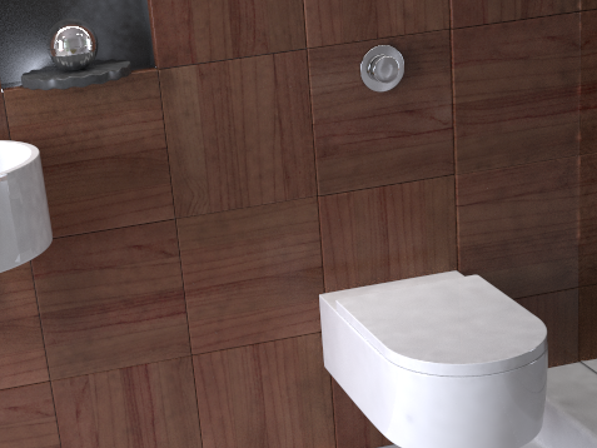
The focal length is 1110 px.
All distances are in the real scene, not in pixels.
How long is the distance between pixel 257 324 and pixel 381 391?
0.40 m

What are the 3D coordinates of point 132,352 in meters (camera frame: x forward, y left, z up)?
(2.40, 0.36, -0.28)

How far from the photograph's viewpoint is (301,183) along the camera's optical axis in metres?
2.41

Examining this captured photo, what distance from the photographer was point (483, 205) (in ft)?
8.34

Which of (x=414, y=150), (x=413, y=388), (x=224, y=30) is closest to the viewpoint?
(x=413, y=388)

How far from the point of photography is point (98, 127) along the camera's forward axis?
2.25 meters

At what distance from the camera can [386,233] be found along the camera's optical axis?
8.19 ft

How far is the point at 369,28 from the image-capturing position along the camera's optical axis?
7.76ft

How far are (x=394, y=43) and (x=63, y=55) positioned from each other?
703 mm

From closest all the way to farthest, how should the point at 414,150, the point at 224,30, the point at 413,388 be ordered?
the point at 413,388
the point at 224,30
the point at 414,150

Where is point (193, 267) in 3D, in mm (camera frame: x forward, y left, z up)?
(2391, 228, -93)

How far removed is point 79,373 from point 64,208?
0.37m

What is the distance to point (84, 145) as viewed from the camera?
2255mm

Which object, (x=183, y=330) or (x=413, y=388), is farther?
(x=183, y=330)

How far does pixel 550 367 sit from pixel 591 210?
40 centimetres

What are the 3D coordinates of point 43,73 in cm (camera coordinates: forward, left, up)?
(220, 51, 30)

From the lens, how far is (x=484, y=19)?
2.43m

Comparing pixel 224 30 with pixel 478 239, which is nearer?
pixel 224 30

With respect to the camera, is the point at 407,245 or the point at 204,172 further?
the point at 407,245

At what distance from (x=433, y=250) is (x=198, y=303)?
0.55 m

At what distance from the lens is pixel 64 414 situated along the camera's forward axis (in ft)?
7.85

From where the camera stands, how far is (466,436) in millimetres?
2066

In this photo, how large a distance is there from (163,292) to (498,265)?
777 mm
